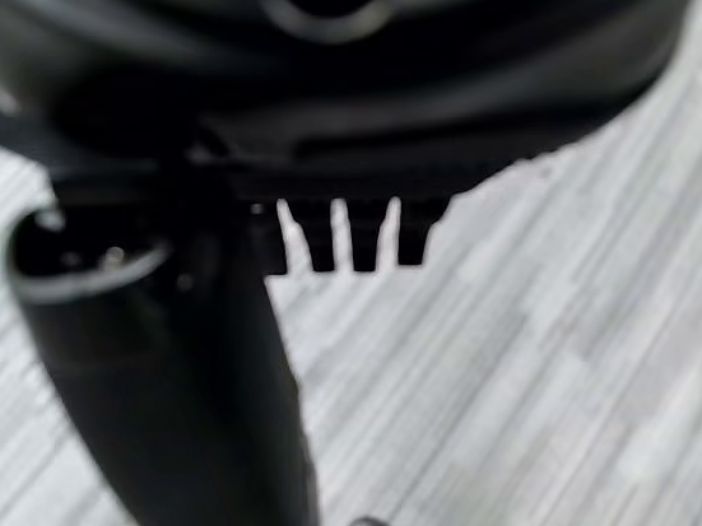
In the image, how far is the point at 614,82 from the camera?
0.211ft

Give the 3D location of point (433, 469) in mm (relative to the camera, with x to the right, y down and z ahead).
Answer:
(126, 315, 578)

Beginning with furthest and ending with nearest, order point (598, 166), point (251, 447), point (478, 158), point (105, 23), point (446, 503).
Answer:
1. point (598, 166)
2. point (446, 503)
3. point (251, 447)
4. point (478, 158)
5. point (105, 23)

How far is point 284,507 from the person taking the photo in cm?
11.4

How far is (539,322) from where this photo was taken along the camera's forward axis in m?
0.626

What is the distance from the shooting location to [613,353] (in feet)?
1.955

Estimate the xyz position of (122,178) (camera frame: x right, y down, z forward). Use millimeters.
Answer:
(-40, -15, 70)

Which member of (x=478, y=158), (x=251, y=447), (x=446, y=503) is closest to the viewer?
(x=478, y=158)

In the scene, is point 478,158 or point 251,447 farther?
point 251,447

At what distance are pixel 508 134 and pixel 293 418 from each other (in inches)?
3.63

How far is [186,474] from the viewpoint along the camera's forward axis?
0.315ft

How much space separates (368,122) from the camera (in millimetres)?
63

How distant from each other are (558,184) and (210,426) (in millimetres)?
760

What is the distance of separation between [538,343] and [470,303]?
121 mm

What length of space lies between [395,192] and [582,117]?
0.036 meters

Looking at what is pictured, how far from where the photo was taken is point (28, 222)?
8.5cm

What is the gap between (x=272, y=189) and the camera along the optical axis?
7.9 centimetres

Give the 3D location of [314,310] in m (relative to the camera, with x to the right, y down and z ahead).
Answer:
(-0.068, 0.087, 0.703)

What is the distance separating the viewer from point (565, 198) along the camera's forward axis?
0.691m

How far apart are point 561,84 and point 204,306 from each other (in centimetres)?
7.5

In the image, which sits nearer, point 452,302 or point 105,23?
point 105,23

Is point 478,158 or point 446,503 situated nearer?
point 478,158

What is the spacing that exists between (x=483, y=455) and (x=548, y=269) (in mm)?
323
